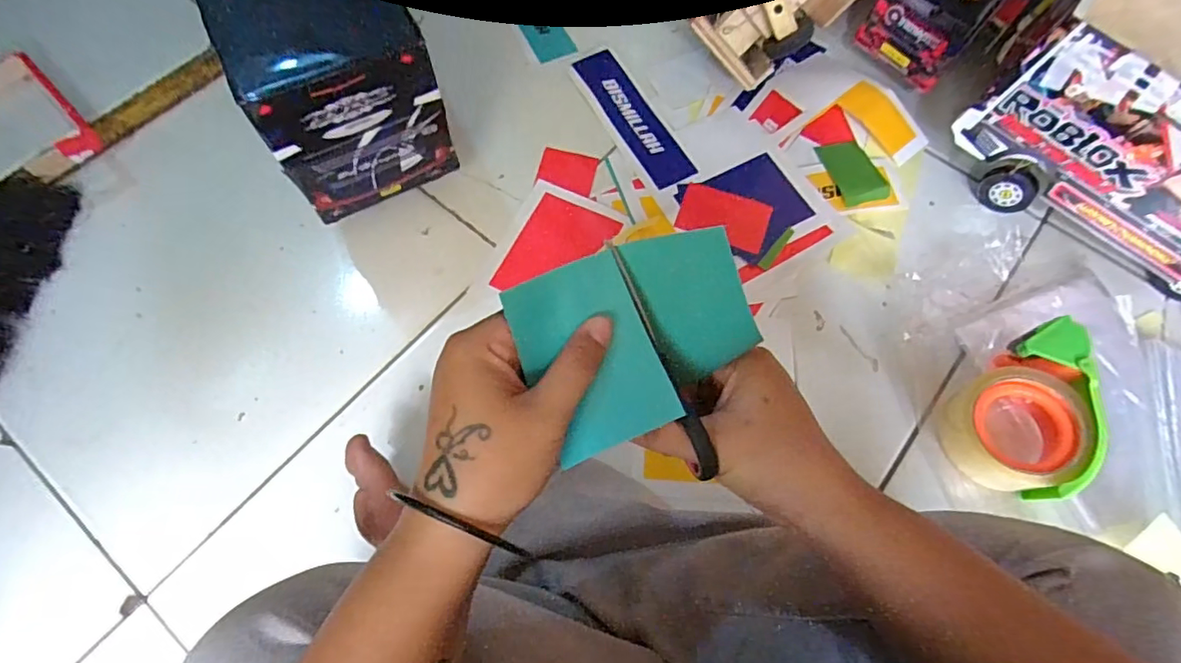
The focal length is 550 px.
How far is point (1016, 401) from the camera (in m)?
0.425
